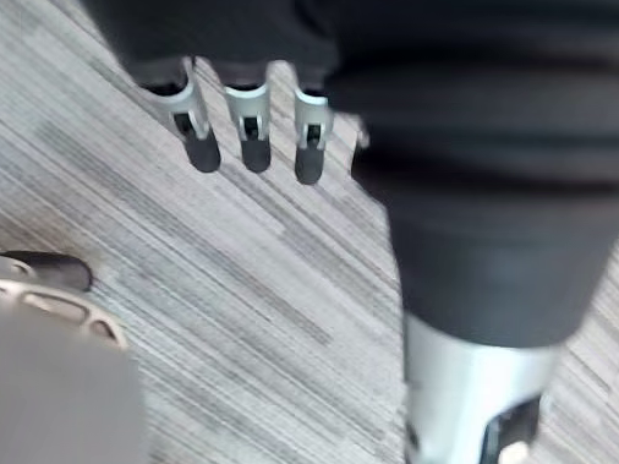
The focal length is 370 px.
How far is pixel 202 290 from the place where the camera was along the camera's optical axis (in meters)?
0.529

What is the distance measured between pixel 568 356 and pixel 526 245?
2.981 feet

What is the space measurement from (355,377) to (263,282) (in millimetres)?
218

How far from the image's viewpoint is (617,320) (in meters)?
0.833

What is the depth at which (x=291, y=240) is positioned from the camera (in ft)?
1.925

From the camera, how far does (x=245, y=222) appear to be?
1.852 ft

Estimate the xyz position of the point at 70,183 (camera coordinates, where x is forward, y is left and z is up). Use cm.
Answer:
(48.9, 31.8, 6.5)

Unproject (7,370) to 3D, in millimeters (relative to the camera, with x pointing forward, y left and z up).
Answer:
(184, 153, -70)

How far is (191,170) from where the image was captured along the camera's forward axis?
0.546m

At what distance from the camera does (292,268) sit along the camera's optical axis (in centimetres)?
58.1

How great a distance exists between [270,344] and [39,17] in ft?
1.831

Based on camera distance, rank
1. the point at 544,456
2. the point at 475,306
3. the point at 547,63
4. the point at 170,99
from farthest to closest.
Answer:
the point at 544,456 → the point at 170,99 → the point at 475,306 → the point at 547,63

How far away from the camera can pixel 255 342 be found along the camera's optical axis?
1.790 feet

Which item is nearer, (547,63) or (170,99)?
(547,63)

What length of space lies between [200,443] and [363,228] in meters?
0.408

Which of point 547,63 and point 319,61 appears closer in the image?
point 547,63

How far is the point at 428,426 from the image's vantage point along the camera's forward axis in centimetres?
8.5

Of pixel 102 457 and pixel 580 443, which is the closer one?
pixel 102 457

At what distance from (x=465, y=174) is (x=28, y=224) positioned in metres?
0.562

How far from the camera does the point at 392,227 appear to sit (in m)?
0.062

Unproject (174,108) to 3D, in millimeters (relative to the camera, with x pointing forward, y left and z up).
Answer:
(133, 49, 44)

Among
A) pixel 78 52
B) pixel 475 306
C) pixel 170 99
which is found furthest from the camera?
pixel 78 52

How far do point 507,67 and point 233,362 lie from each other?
0.548m
